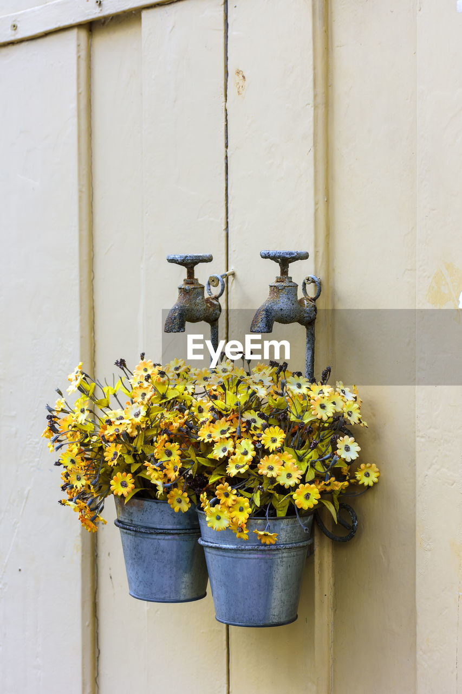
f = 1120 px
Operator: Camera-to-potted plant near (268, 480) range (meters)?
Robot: The potted plant near (268, 480) is at a depth of 1.29 metres.
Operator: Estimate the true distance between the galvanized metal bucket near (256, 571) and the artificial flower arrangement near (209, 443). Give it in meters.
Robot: Measured point to point, the galvanized metal bucket near (256, 571) and the artificial flower arrangement near (209, 443) are 0.16 metres apart.
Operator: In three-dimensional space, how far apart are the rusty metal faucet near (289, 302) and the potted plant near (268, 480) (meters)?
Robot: The rusty metal faucet near (289, 302) and the potted plant near (268, 480) are 0.22 metres apart.
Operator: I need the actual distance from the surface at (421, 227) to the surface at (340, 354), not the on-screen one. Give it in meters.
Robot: A straight line from the surface at (421, 227) to the surface at (340, 354) would be 0.20 metres long.
